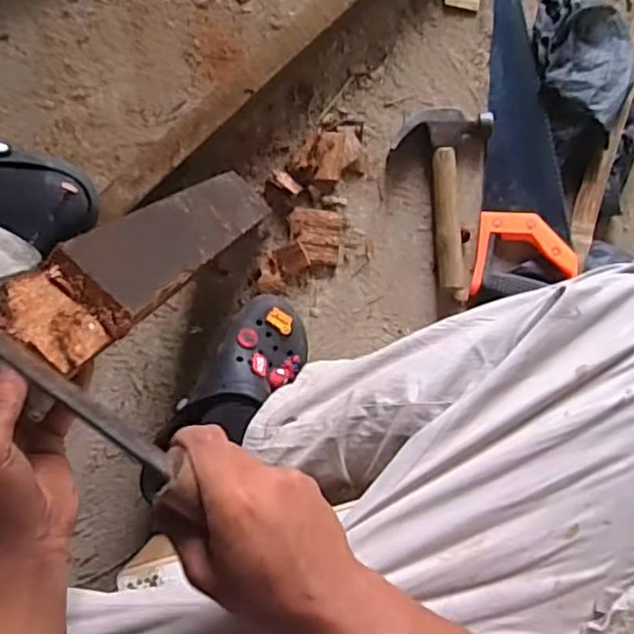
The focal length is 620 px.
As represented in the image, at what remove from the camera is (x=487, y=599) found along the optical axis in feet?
1.35

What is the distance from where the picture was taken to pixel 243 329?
671 millimetres

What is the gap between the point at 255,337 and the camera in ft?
2.19

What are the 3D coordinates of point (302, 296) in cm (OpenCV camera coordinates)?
(-1.7, -2.5, 74.2)

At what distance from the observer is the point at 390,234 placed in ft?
2.44

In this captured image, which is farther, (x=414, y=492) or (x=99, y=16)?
(x=99, y=16)

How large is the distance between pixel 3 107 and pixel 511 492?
70.9cm

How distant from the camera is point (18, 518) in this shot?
352mm

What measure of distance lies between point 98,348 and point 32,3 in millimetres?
575

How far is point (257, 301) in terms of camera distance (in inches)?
27.42

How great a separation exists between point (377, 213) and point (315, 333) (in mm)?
164

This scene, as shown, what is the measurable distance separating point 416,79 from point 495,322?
0.37 m

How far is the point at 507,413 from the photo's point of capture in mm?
454

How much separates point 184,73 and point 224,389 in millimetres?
393

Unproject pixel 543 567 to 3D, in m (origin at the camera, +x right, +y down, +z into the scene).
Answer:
(0.156, 0.172, 0.414)

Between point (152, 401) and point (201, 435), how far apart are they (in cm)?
42.5

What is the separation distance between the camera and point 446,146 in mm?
727

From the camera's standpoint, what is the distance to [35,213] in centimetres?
59.5

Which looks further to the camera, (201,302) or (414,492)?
(201,302)

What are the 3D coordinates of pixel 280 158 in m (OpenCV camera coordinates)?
(-0.044, -0.193, 0.753)

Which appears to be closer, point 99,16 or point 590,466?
point 590,466
